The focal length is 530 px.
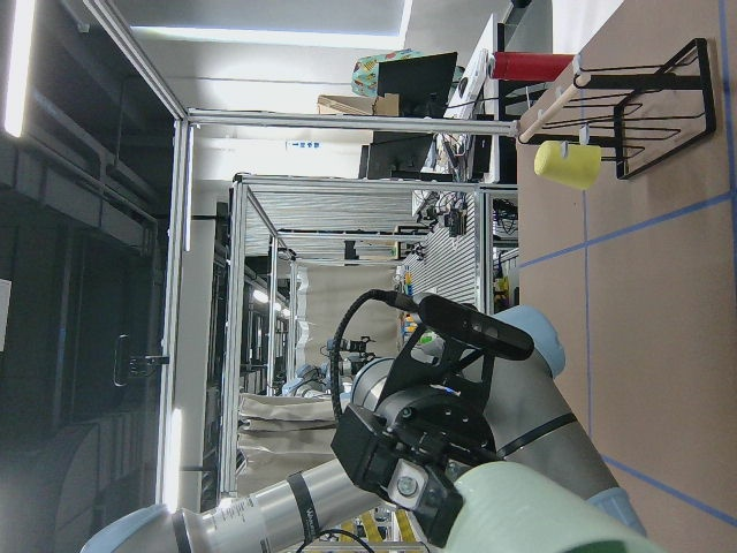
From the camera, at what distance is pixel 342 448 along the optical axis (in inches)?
10.95

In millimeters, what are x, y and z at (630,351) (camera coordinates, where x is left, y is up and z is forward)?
(-435, -129, 883)

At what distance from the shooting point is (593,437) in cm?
100.8

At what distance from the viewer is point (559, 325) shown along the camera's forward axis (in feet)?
3.849

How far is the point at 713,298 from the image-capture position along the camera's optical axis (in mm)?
687

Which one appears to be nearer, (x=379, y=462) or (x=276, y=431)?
(x=379, y=462)

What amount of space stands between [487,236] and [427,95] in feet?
2.184

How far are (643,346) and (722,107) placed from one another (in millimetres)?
369

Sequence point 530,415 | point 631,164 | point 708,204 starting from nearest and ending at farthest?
1. point 530,415
2. point 708,204
3. point 631,164

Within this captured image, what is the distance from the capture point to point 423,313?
1.184ft

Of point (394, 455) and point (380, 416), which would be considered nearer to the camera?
point (394, 455)

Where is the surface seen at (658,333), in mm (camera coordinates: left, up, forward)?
(-440, -90, 806)

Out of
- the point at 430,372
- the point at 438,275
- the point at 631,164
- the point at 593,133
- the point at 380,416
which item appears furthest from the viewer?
the point at 438,275

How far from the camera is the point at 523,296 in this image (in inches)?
55.38

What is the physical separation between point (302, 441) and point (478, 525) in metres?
1.725

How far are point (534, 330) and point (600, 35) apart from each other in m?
0.775

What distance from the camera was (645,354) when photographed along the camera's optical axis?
2.759 ft

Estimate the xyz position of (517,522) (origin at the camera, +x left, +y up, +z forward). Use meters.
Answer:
(-0.054, -0.090, 0.194)

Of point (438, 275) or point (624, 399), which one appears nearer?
point (624, 399)

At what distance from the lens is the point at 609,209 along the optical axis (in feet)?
3.146

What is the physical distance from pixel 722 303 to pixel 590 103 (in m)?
0.531

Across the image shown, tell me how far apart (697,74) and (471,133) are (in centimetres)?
77.2

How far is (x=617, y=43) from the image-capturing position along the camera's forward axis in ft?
3.080
